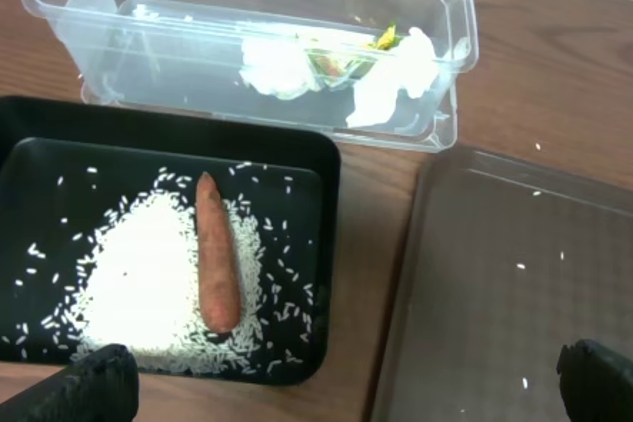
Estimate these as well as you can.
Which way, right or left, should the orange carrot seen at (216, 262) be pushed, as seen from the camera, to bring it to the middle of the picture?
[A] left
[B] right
B
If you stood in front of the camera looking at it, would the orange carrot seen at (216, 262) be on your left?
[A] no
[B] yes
A
